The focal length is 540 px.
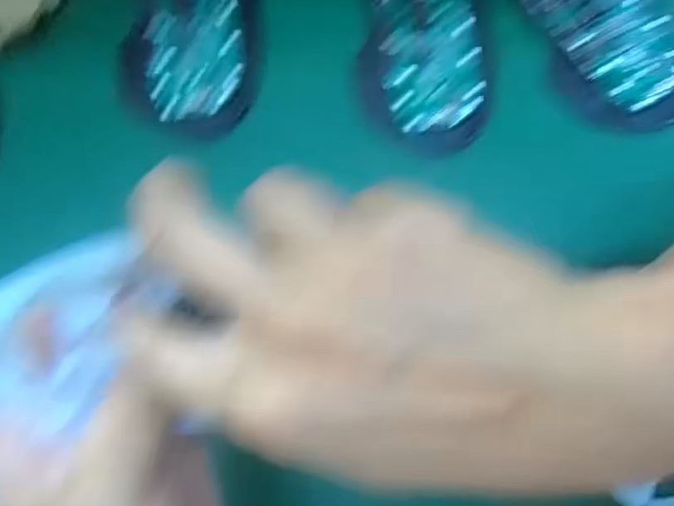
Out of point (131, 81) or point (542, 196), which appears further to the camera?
point (131, 81)

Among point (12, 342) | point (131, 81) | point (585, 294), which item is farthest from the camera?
point (131, 81)

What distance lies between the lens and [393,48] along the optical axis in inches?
11.37

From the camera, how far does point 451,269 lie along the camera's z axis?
12.2 centimetres

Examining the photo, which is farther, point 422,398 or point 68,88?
point 68,88

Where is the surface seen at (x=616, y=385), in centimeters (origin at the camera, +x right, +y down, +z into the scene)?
(6.3, 3.0, 11.5)

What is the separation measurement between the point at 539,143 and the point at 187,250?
8.40 inches

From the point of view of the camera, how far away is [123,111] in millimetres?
311

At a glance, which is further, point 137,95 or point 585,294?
point 137,95

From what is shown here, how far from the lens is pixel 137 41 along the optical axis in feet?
1.024

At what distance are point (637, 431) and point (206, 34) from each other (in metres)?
0.285

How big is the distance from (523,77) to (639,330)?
0.201 meters

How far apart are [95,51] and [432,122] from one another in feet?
0.606

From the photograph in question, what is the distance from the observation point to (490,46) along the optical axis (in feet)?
0.924

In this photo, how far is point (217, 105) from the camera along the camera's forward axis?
301 millimetres

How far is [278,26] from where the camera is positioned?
1.018 ft

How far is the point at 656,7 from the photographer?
27.0cm

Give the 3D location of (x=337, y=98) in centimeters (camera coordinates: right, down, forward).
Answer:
(0.2, -8.3, 29.2)

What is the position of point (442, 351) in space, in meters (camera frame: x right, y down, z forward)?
(0.024, 0.022, 0.120)

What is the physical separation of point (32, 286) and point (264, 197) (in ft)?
0.237

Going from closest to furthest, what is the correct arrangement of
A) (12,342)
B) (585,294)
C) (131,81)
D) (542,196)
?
(585,294), (12,342), (542,196), (131,81)

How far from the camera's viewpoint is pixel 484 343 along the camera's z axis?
12.0 centimetres
